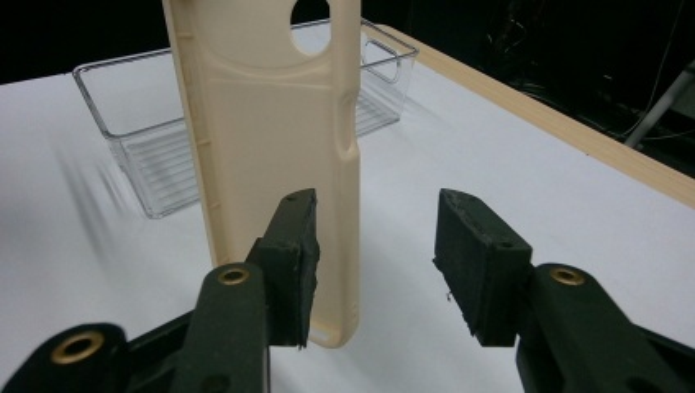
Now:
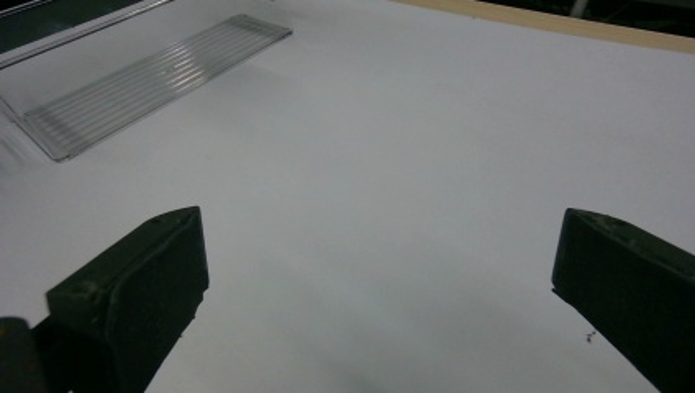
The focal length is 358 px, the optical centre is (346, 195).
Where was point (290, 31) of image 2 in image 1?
[398, 118]
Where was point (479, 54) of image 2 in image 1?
[596, 208]
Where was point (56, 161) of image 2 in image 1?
[149, 216]
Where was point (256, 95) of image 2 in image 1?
hidden
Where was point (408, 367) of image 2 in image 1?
out of view
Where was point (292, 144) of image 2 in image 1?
[395, 273]
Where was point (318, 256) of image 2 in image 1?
out of view
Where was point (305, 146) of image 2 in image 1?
[409, 279]
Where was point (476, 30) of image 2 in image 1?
[592, 173]
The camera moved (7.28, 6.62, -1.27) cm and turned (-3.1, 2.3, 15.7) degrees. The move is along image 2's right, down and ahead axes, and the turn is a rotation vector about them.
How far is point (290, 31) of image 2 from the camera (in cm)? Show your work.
In image 1: (398, 118)
Lens distortion: small
With the camera's turn undone = (398, 118) rotated by (3.1, -2.3, -15.7) degrees = (359, 89)
Disparity in x = 359 - 290 = 69 px
Pixels from centre = 359 - 346 = 13 px
Depth = (focal length · move right - pixels from centre · move ahead) / disparity = (358 · 7.28 - 13 · (-1.27)) / 69 = (2606.24 - (-16.51)) / 69 = 2622.75 / 69 = 38.0 cm
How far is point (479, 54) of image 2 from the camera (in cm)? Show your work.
In image 1: (596, 208)
Lens distortion: small
With the camera's turn undone = (596, 208) rotated by (3.1, -2.3, -15.7) degrees = (568, 124)
Disparity in x = 568 - 479 = 89 px
Pixels from centre = 568 - 346 = 222 px
Depth = (focal length · move right - pixels from centre · move ahead) / disparity = (358 · 7.28 - 222 · (-1.27)) / 89 = (2606.24 - (-281.94)) / 89 = 2888.18 / 89 = 32.5 cm
